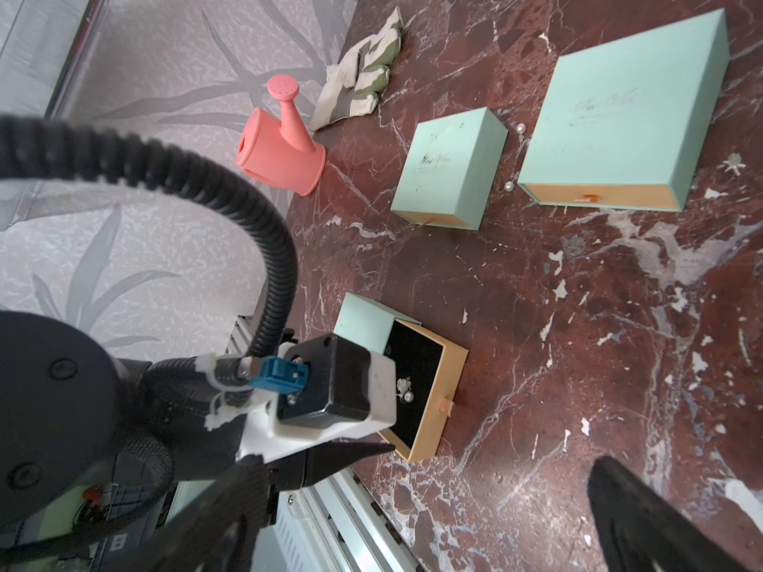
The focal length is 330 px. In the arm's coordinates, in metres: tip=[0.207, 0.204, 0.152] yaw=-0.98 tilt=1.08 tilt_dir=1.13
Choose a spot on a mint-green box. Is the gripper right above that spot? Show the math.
Mint-green box: at (452, 161)
Where the gripper would land: (600, 450)
Offset right in the image ≈ -0.069 m
Offset up in the image ≈ 0.213 m
Image right, in the arm's axes = (cos(yaw), sin(yaw)) = (cos(-0.98), sin(-0.98)) = (0.557, -0.830)
Image up, in the arm's axes = (-sin(yaw), cos(yaw)) = (0.830, 0.557)
Move = offset right * image right + offset up * image up = -0.069 * (0.557, -0.830) + 0.213 * (0.830, 0.557) = (0.138, 0.176) m
Target = tip + move = (0.207, 0.204) + (0.138, 0.176) = (0.345, 0.380) m
Length of the move = sqrt(0.138^2 + 0.176^2) = 0.224 m
Lined up (within 0.02 m)? 0.224 >= 0.02, so no
